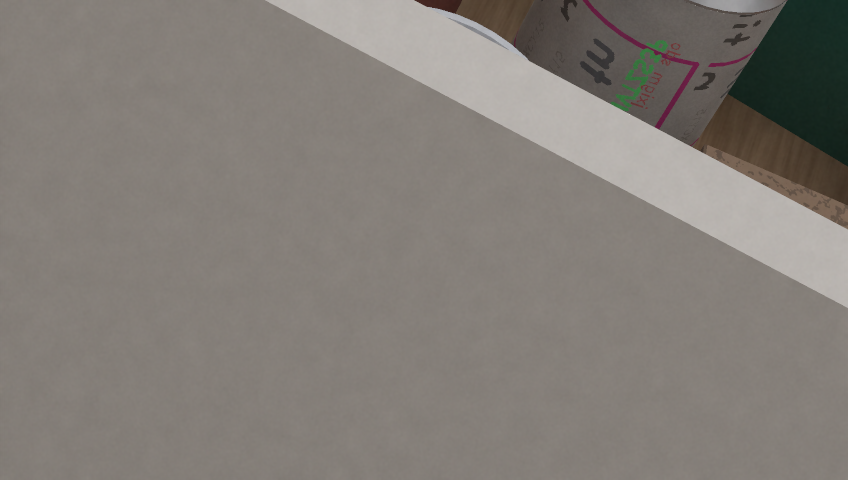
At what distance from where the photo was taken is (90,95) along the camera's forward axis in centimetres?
42.6

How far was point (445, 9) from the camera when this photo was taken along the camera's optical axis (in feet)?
2.643

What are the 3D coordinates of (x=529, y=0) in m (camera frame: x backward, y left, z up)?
(-0.888, -0.041, 0.092)

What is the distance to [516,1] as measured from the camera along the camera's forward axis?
2.901 ft

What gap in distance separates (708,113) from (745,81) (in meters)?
0.104

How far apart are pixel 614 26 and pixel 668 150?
0.346 m

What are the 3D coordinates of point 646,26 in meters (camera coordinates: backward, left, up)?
(-0.749, -0.072, 0.069)

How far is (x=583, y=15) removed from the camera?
0.762 m

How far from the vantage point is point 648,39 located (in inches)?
29.60

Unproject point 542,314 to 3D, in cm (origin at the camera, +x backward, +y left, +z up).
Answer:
(-42.5, -2.2, -1.4)

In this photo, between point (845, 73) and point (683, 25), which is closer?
point (683, 25)

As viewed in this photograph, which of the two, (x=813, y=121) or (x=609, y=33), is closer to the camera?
(x=609, y=33)

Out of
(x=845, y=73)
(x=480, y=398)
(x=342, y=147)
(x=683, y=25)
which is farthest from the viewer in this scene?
(x=845, y=73)

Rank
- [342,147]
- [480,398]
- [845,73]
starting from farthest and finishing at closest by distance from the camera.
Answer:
[845,73] → [480,398] → [342,147]

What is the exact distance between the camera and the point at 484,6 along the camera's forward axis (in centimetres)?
87.5

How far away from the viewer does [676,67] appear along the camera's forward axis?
0.759m

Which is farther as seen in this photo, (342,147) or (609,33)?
(609,33)

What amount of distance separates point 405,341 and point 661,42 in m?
0.332

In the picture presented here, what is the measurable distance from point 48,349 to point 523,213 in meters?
0.116

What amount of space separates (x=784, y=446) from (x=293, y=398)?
0.323ft

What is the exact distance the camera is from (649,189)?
40.4 centimetres

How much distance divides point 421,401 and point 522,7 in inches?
17.81

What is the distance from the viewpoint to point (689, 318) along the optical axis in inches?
16.34
